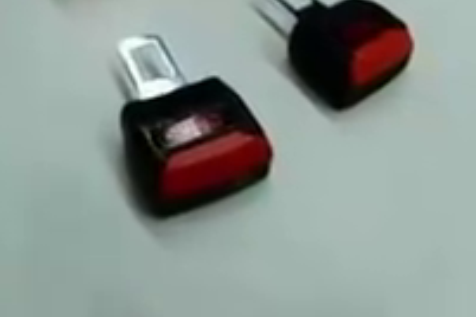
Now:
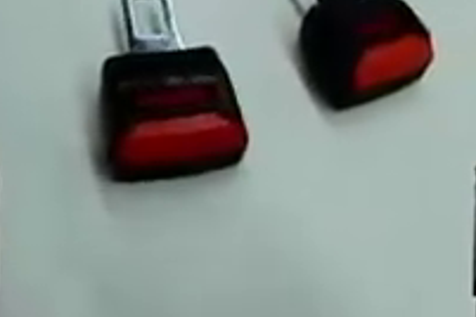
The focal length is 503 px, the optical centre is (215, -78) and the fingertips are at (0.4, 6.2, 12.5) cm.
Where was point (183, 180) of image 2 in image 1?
[221, 202]
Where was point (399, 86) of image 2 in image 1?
[390, 77]
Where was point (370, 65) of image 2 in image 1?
[361, 64]
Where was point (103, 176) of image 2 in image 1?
[145, 212]
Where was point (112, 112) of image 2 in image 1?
[140, 152]
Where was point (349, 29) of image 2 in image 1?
[333, 38]
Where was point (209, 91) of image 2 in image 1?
[226, 115]
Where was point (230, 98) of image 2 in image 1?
[248, 116]
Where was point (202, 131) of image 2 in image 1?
[229, 152]
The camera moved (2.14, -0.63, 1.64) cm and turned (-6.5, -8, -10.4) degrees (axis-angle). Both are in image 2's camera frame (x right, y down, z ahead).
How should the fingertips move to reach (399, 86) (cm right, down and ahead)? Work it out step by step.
Match in image 1: (390, 77)
Lens distortion: too large to triangulate
Depth by eye ~ 21.3 cm
Right of the camera ~ 8.5 cm
Down from the camera ~ 7.6 cm
Offset = (right, down, depth) - fingertips = (8.5, 7.6, 21.3) - (0.4, 6.2, 12.5) = (8.1, 1.4, 8.8) cm
Would closing now pinch that exact spot? no
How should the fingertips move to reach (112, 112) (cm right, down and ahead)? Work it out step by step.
Match in image 1: (140, 152)
Lens distortion: significant, but it mostly cancels in the depth
With the camera's turn undone = (140, 152) rotated by (6.5, 8, 10.4) degrees = (179, 74)
Shift in x = 179 - 112 = 67 px
Pixels from centre = 179 - 215 = -36 px
Depth = (focal length * move right - pixels from centre * move ahead) / shift = (503 * 2.14 - (-36) * 1.64) / 67 = (1076.42 - (-59.04)) / 67 = 1135.46 / 67 = 16.9 cm
Right of the camera ~ -3.7 cm
Down from the camera ~ 6.9 cm
Offset = (right, down, depth) - fingertips = (-3.7, 6.9, 16.9) - (0.4, 6.2, 12.5) = (-4.1, 0.7, 4.4) cm
Would closing now pinch that exact spot? no
